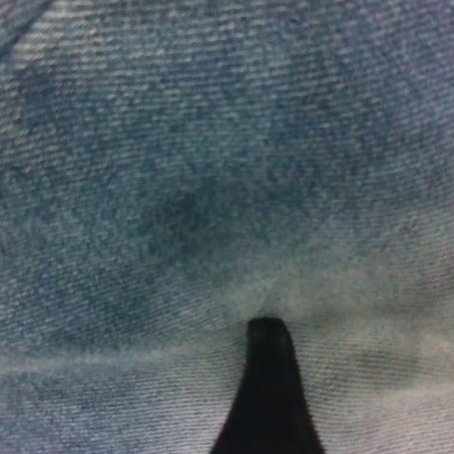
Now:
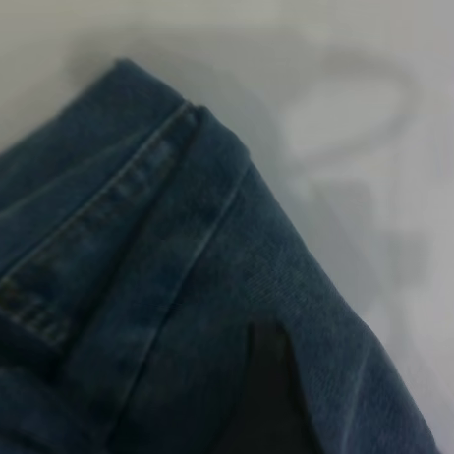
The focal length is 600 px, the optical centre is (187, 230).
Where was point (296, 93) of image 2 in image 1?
out of view
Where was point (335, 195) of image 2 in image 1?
out of view
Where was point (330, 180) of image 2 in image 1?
out of view
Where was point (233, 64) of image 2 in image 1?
out of view
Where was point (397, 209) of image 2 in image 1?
out of view
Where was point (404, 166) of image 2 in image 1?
out of view
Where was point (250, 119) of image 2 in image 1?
out of view
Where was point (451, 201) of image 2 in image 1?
out of view
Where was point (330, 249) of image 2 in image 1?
out of view
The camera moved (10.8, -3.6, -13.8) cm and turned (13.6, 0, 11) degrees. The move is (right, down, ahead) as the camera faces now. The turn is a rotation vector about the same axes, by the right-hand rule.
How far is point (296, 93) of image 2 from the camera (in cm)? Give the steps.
In image 1: out of view, so can't triangulate
Depth by eye ≈ 24.1 cm
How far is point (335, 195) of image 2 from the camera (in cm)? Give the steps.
In image 1: out of view, so can't triangulate
Depth by eye ≈ 24.8 cm
